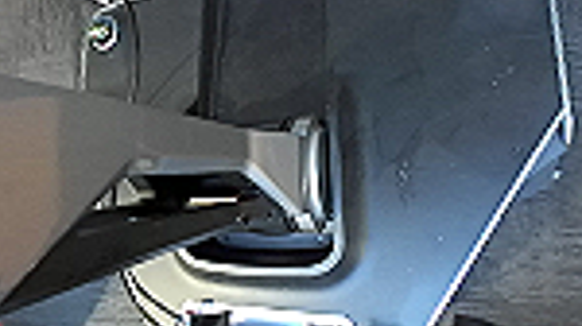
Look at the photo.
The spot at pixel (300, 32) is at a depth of 47.4 cm.
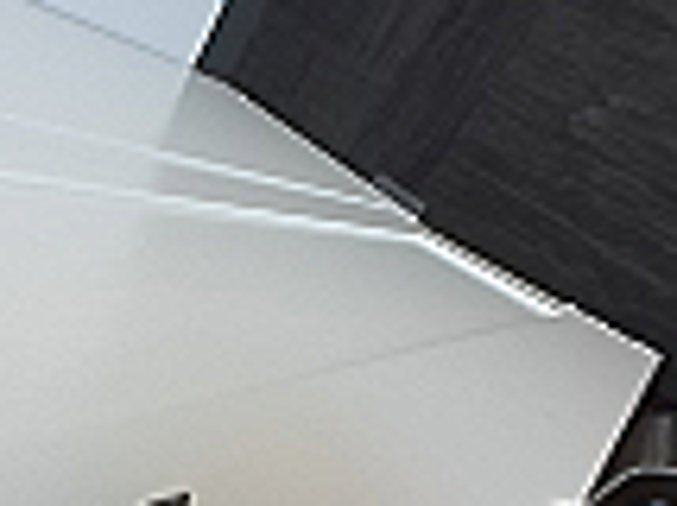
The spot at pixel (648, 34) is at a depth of 80.0 cm.
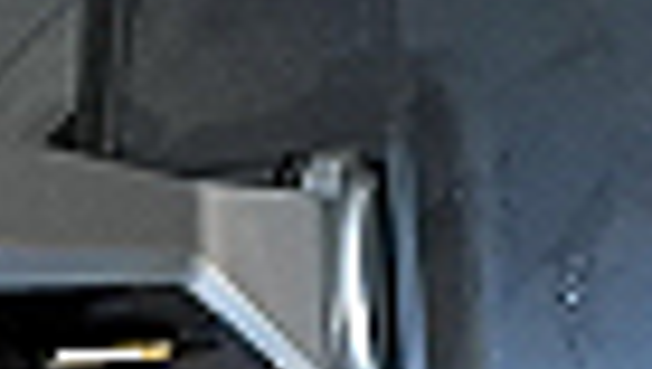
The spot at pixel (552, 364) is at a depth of 37.4 cm.
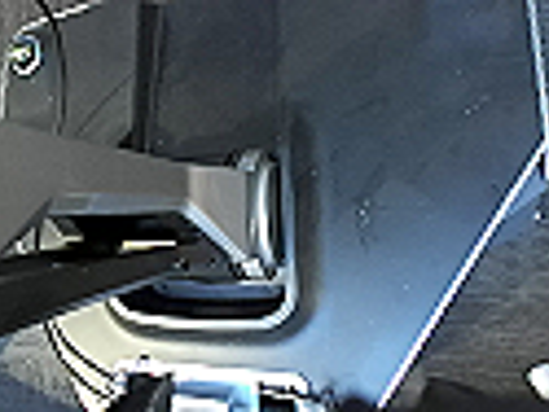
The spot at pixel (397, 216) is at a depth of 37.7 cm.
